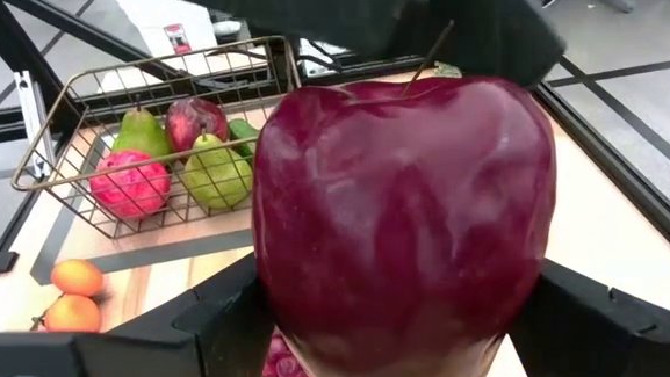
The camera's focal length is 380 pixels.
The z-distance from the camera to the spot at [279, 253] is 6.9 centimetres.
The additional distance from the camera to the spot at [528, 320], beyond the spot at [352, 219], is 2.2 centimetres.
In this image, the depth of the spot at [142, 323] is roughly 6.2 centimetres.
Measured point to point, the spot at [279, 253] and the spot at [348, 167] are 2.2 centimetres apart.
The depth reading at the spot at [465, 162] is 6.0 centimetres.
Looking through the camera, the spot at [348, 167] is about 6.0 centimetres away.
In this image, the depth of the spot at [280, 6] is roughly 6.3 centimetres.
